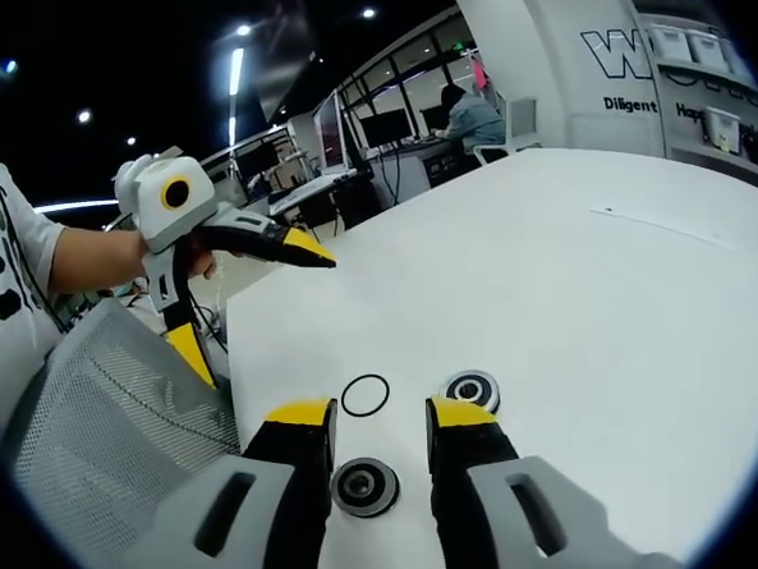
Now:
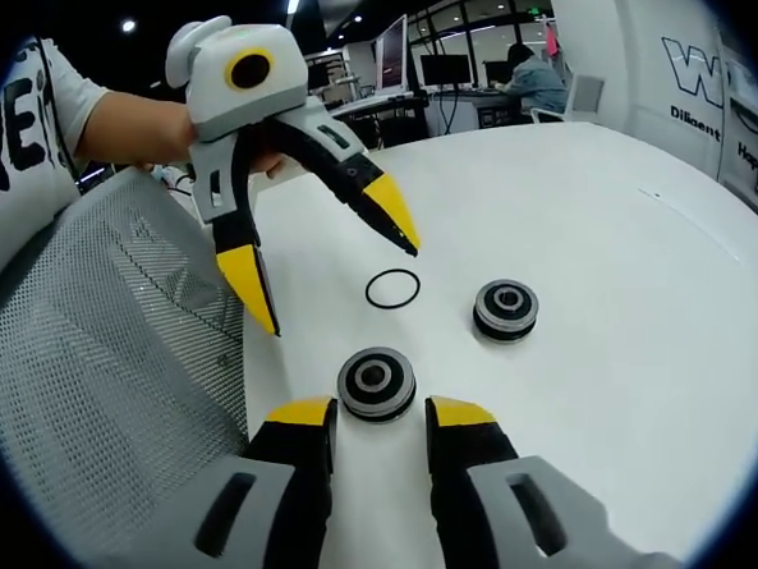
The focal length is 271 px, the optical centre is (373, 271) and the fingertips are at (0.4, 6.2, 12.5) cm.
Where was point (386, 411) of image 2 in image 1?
[373, 511]
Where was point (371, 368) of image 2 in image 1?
[357, 479]
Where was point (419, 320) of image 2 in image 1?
[393, 421]
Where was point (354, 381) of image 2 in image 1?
[344, 490]
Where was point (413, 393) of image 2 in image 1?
[397, 492]
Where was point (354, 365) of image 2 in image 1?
[342, 476]
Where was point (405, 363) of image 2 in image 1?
[386, 470]
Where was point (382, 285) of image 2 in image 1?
[355, 394]
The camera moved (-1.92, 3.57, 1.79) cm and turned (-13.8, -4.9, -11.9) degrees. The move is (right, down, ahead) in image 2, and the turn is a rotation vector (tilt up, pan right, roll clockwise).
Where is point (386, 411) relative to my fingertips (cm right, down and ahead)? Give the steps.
Match in image 1: (373, 511)
Lens distortion: too large to triangulate
Estimated depth: about 12.1 cm
Right of the camera: about 0.7 cm
Down from the camera: about 6.9 cm
From the fingertips = (right, down, depth) - fingertips = (0.7, 6.9, 12.1) - (0.4, 6.2, 12.5) = (0.3, 0.7, -0.4) cm
Between the fingers? yes
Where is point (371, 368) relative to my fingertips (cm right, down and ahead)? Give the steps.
Match in image 1: (357, 479)
Lens distortion: too large to triangulate
Estimated depth: about 13.6 cm
Right of the camera: about -0.1 cm
Down from the camera: about 5.1 cm
From the fingertips = (right, down, depth) - fingertips = (-0.1, 5.1, 13.6) - (0.4, 6.2, 12.5) = (-0.5, -1.1, 1.1) cm
Between the fingers? maybe
